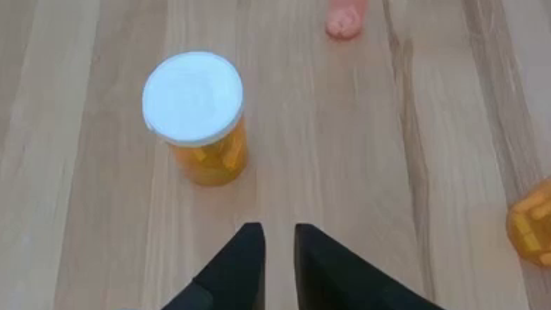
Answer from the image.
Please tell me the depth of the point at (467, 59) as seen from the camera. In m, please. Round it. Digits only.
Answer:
0.28
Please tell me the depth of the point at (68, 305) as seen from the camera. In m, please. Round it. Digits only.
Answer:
0.22
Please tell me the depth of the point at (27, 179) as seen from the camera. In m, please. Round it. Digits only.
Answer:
0.25
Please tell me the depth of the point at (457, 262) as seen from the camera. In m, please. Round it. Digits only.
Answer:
0.23
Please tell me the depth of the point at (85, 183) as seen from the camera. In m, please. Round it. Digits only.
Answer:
0.25
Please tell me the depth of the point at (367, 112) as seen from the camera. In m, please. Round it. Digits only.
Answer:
0.27
